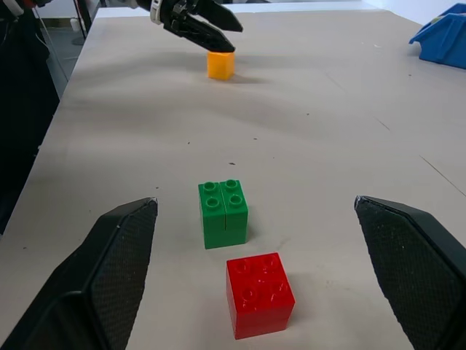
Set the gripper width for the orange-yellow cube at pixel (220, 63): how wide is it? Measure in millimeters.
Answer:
39
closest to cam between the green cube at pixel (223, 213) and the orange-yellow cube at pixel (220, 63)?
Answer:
green cube
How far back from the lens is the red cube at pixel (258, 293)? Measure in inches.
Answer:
5.4
